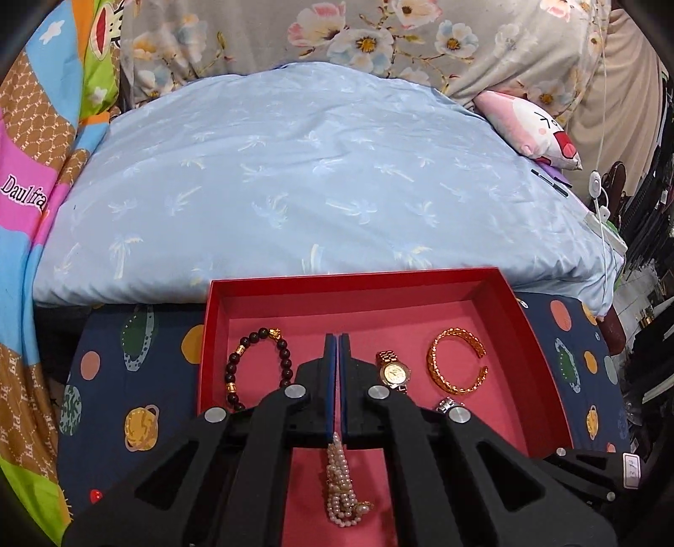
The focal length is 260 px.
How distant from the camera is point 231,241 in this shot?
0.203 m

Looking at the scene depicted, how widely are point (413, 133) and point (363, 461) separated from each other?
0.537 meters

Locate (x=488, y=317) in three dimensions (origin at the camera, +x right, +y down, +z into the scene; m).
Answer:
(0.146, 0.042, 0.217)

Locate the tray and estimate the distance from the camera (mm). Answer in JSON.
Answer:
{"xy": [354, 283], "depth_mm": 186}

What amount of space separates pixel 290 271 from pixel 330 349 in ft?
0.311

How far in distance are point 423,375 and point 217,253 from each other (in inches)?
7.56

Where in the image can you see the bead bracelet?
[259, 367]

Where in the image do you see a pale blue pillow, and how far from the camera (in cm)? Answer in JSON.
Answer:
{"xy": [319, 185], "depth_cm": 27.0}

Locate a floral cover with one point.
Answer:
(358,33)

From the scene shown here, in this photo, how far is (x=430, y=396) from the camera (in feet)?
0.573

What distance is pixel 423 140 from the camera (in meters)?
0.440

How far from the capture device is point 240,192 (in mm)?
246

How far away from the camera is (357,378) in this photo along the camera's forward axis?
90mm

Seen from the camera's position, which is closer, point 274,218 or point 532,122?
point 274,218

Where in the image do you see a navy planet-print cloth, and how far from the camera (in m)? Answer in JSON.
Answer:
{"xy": [126, 378], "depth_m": 0.148}

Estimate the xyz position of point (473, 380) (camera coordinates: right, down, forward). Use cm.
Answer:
(11.6, 9.1, 18.4)

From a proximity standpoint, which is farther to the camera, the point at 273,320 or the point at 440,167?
the point at 440,167

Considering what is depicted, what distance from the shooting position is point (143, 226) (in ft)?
0.650

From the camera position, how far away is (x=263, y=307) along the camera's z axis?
18.8 cm

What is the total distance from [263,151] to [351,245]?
200mm

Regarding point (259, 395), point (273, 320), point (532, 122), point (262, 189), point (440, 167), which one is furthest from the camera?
point (532, 122)

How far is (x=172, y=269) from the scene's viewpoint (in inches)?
6.96

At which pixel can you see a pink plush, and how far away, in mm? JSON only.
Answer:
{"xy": [530, 126], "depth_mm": 556}
